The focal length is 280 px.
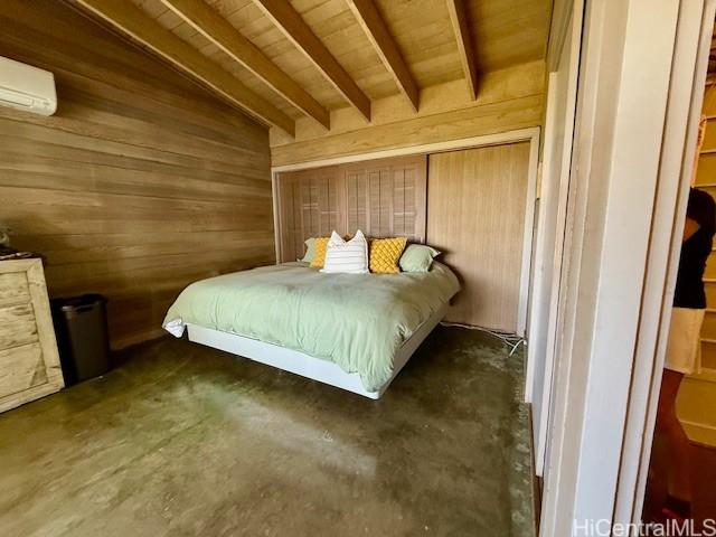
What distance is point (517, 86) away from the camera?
2467 mm

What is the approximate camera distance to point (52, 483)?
126 cm

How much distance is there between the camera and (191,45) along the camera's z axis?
2482mm

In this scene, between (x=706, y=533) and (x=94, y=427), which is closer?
(x=706, y=533)

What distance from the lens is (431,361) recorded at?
91.2 inches

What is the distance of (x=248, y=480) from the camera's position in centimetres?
127

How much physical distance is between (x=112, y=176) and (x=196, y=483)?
2.57 m

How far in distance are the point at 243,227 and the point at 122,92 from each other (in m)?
1.64

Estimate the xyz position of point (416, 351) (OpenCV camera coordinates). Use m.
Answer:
(0.52, 0.73, 2.50)

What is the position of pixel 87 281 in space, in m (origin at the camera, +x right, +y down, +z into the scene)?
(-2.25, 0.11, 2.37)

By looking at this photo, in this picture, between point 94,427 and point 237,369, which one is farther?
point 237,369

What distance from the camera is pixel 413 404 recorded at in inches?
70.4

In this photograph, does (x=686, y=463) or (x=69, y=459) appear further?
(x=69, y=459)

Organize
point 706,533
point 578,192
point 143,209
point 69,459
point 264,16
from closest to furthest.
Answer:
point 578,192 → point 706,533 → point 69,459 → point 264,16 → point 143,209

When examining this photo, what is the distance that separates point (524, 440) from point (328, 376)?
3.65 ft

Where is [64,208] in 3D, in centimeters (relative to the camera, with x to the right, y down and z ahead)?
(-230, -47, 223)

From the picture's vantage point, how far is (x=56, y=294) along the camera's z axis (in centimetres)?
220

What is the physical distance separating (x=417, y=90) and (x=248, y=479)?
333cm

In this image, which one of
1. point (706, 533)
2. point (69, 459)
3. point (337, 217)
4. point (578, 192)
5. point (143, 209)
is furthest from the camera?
point (337, 217)

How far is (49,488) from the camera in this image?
1240 mm

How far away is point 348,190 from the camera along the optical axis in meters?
3.46

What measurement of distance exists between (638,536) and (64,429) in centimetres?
247

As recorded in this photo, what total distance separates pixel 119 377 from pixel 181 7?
2.63 meters
